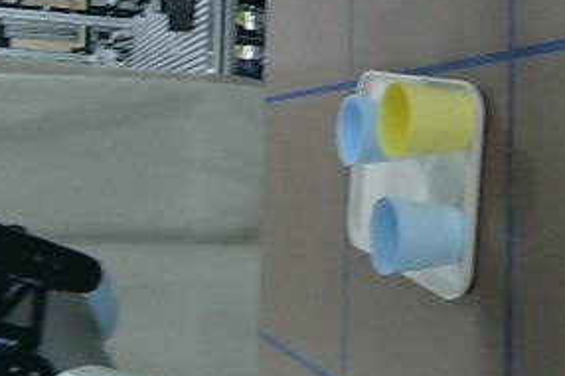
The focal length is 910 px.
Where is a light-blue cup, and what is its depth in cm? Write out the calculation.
Position in the image: (417, 236)
Opposite edges: (372, 236), (465, 236)
Apparent size = 465 - 372 = 93 px
True size ≈ 9.3 cm
Distance from the camera = focal length · true size / apparent size = 910 · 9.3 / 93 = 91.0 cm
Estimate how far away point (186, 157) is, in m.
2.07
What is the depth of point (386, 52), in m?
1.12
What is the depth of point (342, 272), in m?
1.21
